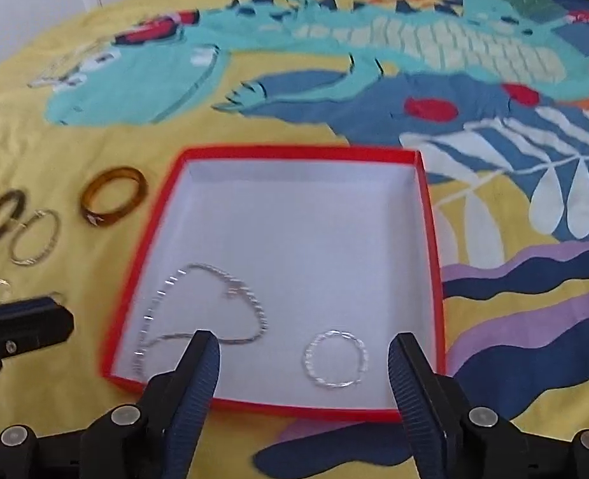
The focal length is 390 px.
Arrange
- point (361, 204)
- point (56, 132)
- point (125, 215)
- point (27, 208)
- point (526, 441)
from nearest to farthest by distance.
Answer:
point (526, 441)
point (361, 204)
point (125, 215)
point (27, 208)
point (56, 132)

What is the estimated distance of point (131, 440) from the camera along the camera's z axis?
0.067 metres

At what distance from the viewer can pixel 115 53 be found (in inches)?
24.81

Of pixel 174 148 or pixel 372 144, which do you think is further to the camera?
pixel 174 148

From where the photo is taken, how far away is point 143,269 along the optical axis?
269mm

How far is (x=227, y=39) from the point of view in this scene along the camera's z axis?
0.589 m

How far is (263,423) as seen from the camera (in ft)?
0.707

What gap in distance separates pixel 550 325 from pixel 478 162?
0.166 m

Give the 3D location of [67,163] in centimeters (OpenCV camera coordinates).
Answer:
(-27.2, -9.1, 40.7)

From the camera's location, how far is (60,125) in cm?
47.1

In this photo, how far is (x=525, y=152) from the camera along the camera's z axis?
342 mm

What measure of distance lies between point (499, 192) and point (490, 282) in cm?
9.5

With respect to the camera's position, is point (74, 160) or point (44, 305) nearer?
point (44, 305)

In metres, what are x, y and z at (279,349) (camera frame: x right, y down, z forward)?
(-0.010, 0.072, 0.250)

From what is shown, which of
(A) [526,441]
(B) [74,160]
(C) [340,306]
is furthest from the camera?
(B) [74,160]

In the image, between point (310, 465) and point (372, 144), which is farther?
point (372, 144)

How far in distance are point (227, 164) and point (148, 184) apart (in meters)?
0.094

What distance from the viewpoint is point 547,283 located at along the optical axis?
252mm

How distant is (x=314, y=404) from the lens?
225mm

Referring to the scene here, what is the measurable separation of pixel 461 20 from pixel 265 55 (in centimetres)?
38.1

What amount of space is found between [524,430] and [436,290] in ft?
0.353

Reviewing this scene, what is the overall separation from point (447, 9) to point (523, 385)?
71.4 centimetres

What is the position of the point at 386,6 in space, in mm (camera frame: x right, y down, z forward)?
(178, -460, 662)
